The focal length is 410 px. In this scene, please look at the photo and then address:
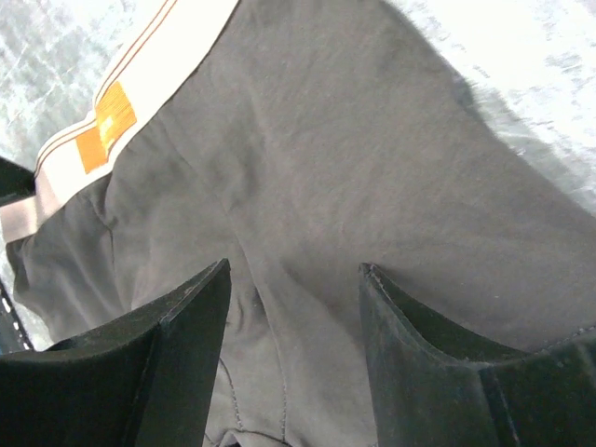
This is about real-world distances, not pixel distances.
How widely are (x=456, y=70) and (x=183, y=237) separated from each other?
142 mm

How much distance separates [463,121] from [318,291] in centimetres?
8.4

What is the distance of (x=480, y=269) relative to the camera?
0.13 m

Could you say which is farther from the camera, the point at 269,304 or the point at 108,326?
the point at 269,304

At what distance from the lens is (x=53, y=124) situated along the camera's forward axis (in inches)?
9.77

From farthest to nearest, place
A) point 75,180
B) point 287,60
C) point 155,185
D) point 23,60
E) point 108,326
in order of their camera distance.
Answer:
point 23,60 → point 75,180 → point 155,185 → point 287,60 → point 108,326

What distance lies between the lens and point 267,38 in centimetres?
15.4

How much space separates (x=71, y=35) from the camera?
219 millimetres

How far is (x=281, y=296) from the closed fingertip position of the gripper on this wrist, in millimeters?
29

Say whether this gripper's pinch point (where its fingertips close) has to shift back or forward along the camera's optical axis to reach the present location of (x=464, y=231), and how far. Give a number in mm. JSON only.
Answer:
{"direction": "back", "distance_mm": 20}

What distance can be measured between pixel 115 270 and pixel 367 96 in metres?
0.18

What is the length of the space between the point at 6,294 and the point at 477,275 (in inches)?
14.76

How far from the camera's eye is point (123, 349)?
7.1 cm

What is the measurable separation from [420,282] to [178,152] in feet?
0.40

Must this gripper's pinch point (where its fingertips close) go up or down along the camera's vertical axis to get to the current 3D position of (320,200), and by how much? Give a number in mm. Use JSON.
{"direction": "up", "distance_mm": 27}

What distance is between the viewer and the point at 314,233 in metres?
0.16

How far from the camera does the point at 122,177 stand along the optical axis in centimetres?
20.6

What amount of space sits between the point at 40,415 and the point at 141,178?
164 mm

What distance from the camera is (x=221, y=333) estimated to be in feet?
0.44

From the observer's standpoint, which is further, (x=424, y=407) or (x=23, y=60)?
(x=23, y=60)

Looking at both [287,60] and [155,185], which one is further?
[155,185]

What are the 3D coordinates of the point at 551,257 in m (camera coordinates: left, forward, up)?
(-0.075, 0.117, -0.010)

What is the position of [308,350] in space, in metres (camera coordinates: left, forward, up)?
(-0.005, 0.173, -0.054)

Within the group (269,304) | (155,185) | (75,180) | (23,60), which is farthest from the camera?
(23,60)

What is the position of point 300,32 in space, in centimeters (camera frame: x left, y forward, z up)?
(-0.1, 14.6, 6.9)

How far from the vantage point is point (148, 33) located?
0.19 metres

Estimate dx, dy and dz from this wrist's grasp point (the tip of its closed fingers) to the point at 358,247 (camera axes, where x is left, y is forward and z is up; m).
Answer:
(-0.024, 0.001, 0.009)
